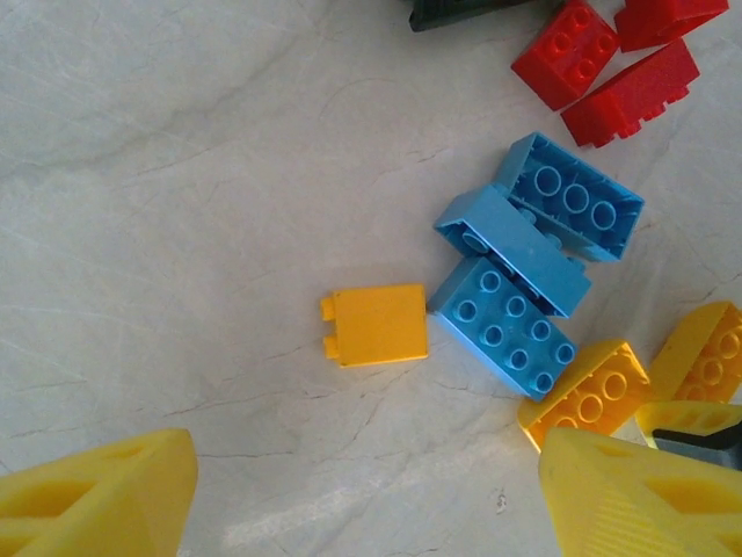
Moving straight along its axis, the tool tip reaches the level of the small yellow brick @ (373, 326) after 0.092 meters.
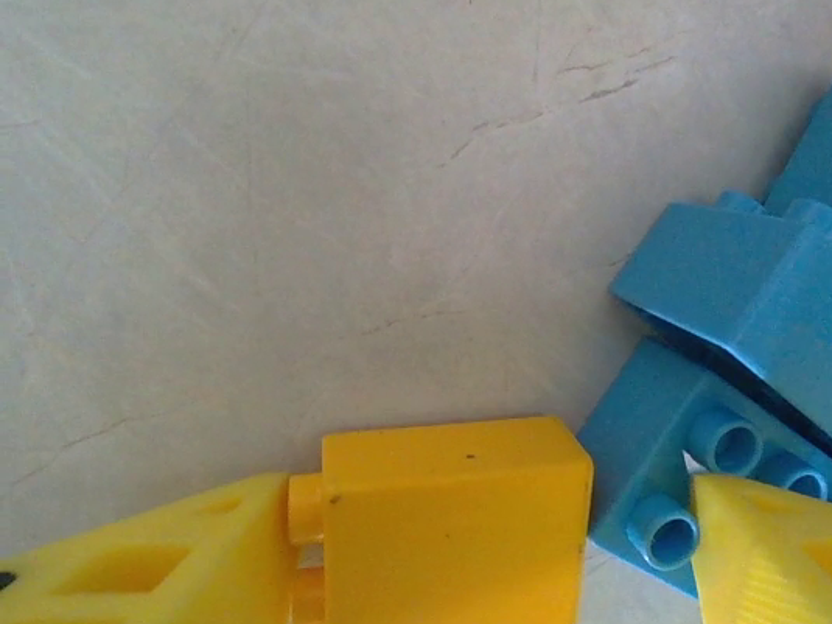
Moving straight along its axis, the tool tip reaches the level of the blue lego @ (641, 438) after 0.007 meters.
